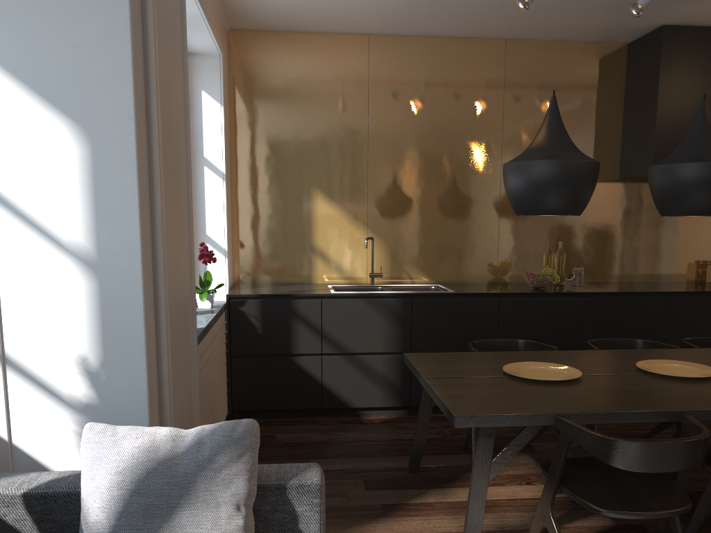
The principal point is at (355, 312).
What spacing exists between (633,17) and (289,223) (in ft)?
9.33

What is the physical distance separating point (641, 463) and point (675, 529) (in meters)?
0.54

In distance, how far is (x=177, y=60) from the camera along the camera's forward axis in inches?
103

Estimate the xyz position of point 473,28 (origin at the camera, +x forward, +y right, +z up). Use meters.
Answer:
(4.52, 0.87, 2.09)

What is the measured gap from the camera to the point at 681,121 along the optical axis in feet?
14.8

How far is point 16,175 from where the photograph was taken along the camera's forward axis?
1.91m

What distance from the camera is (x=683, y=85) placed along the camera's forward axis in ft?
14.7

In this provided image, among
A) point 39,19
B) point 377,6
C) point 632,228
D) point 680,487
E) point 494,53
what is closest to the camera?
point 39,19

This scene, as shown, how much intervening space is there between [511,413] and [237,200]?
10.3ft

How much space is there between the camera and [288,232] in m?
4.82

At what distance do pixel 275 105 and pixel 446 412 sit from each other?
317 cm

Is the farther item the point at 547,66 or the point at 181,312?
the point at 547,66

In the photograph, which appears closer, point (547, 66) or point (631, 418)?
point (631, 418)

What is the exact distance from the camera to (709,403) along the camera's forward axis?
7.93ft

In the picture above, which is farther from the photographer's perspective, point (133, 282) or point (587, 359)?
point (587, 359)

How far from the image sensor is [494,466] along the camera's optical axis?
2.35 m

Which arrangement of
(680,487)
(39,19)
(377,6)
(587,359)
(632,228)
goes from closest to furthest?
1. (39,19)
2. (680,487)
3. (587,359)
4. (377,6)
5. (632,228)

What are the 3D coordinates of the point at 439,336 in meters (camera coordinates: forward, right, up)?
(4.34, 0.59, -0.17)

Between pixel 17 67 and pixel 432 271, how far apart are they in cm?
355

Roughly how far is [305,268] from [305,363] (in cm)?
93

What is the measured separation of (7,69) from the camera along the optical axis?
6.12ft

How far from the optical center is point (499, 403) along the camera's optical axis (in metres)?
2.40

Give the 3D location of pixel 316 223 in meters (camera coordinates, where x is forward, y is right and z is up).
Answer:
(4.83, -0.31, 0.70)
